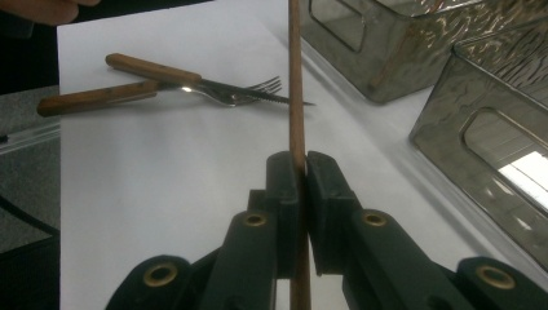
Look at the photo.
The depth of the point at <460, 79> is 16.0 cm.
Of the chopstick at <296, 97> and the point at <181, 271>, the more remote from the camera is the chopstick at <296, 97>.
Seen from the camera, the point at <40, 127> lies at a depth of 113.1 cm.
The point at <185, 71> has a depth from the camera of 25.3 cm.
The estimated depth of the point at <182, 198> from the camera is 18.5 cm.
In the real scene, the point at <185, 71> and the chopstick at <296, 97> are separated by 17.8 cm, point to point.
